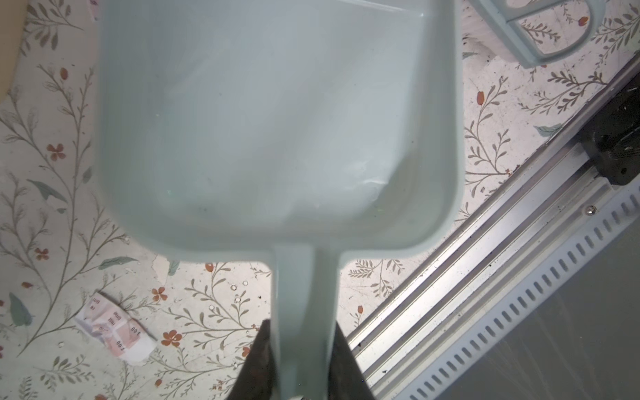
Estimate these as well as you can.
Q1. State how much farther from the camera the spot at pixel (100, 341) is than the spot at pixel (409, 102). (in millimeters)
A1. 92 mm.

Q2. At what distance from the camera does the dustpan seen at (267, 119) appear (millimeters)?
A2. 93 mm.

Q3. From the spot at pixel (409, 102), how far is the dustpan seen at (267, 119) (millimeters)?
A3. 62 mm.

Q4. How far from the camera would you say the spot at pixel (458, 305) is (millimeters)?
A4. 265 mm.

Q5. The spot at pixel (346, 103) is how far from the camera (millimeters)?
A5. 100 mm.

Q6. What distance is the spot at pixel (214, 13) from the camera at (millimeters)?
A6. 86 mm.

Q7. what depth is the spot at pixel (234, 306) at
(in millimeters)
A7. 223 mm.

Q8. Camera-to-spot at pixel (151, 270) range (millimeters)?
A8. 203 mm.

